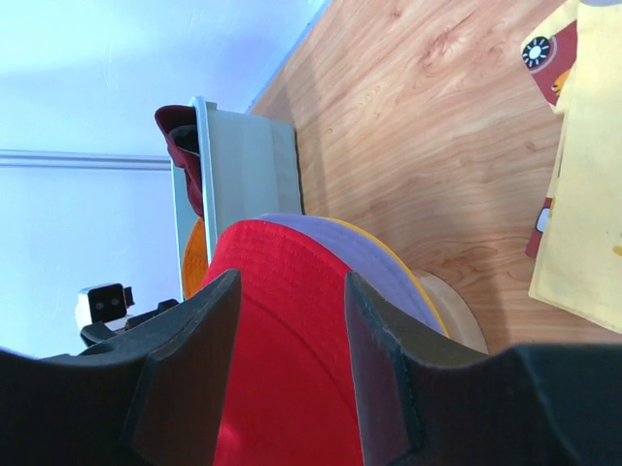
which direction does the red hat at <290, 408> need to be dragged to reach the yellow cloth at <577, 274>, right or left?
Answer:
Right
For the yellow cloth at <577, 274> to reach the red hat at <290, 408>, which vertical direction in the image does it need to move?
Answer:
Down
